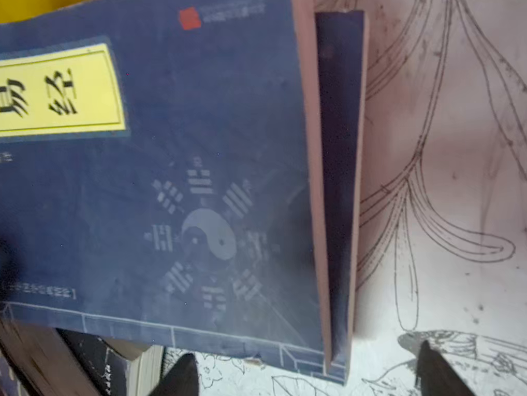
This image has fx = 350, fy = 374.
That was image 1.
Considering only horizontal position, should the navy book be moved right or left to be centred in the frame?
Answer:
Right
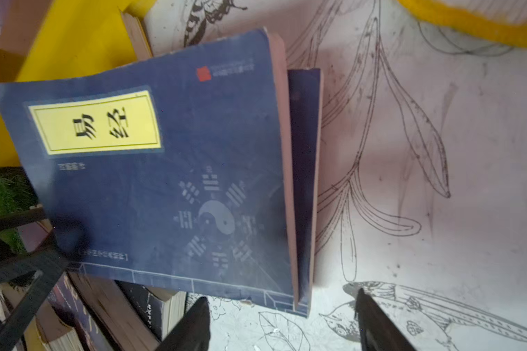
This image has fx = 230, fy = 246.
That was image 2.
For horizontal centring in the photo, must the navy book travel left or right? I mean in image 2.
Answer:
Right
